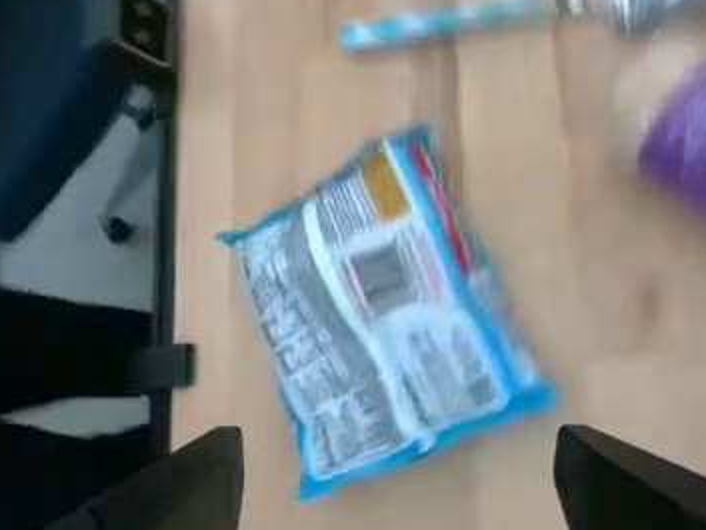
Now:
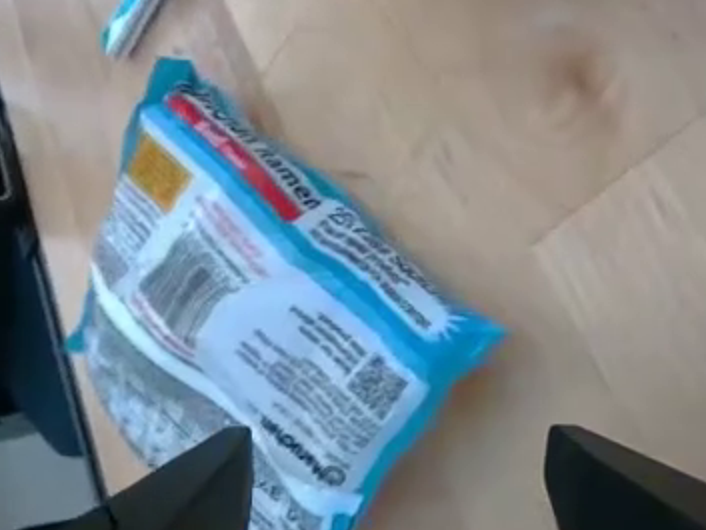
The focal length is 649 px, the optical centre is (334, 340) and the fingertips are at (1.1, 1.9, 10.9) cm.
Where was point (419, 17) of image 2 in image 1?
[588, 206]
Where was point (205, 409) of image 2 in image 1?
[353, 348]
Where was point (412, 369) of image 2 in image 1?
[503, 392]
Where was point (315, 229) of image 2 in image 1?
[478, 288]
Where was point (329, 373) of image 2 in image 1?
[456, 371]
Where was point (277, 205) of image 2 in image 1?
[460, 261]
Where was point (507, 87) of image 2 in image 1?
[613, 279]
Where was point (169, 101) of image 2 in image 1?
[411, 149]
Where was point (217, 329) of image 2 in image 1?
[402, 319]
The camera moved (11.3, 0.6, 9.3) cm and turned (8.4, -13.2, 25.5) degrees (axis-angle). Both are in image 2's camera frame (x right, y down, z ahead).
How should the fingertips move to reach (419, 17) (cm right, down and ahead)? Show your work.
Same point in image 1: (588, 206)
Lens distortion: small
Corrected for the turn = (588, 206) rotated by (-8.4, 13.2, -25.5) degrees = (691, 153)
Shift in x = 691 - 419 = 272 px
Pixels from centre = 691 - 334 = 357 px
Depth = (focal length × move right - pixels from centre × move ahead) / shift = (649 × 11.3 - 357 × 9.3) / 272 = (7333.7 - 3320.1) / 272 = 4013.6 / 272 = 14.8 cm
Right of the camera = (x - centre x) × depth / focal length = (419 - 334) × 14.8 / 649 = 1.9 cm
Down from the camera = (y - centre y) × depth / focal length = (17 - 340) × 14.8 / 649 = -7.4 cm
From the fingertips = (right, down, depth) - fingertips = (1.9, -7.4, 14.8) - (1.1, 1.9, 10.9) = (0.8, -9.3, 3.9) cm
Between the fingers? no
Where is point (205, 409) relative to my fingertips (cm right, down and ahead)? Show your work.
Same point in image 1: (353, 348)
Lens distortion: small
Corrected for the turn = (353, 348) rotated by (-8.4, 13.2, -25.5) degrees = (526, 400)
Shift in x = 526 - 205 = 321 px
Pixels from centre = 526 - 334 = 192 px
Depth = (focal length × move right - pixels from centre × move ahead) / shift = (649 × 11.3 - 192 × 9.3) / 321 = (7333.7 - 1785.6) / 321 = 5548.1 / 321 = 17.3 cm
Right of the camera = (x - centre x) × depth / focal length = (205 - 334) × 17.3 / 649 = -3.4 cm
Down from the camera = (y - centre y) × depth / focal length = (409 - 340) × 17.3 / 649 = 1.8 cm
From the fingertips = (right, down, depth) - fingertips = (-3.4, 1.8, 17.3) - (1.1, 1.9, 10.9) = (-4.5, -0.1, 6.4) cm
Between the fingers? no
